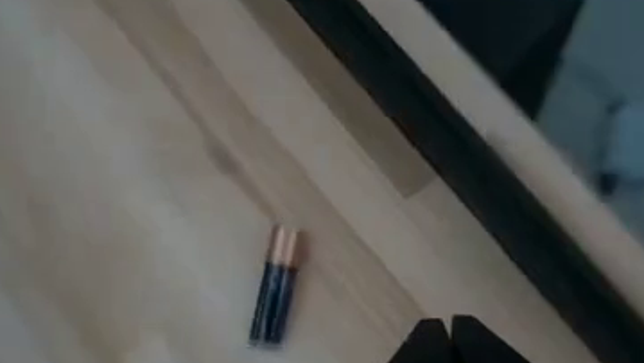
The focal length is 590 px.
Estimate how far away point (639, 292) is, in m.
0.21
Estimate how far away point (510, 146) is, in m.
0.22
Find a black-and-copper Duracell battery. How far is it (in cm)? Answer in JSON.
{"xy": [286, 241], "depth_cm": 24.3}
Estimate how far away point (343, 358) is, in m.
0.24
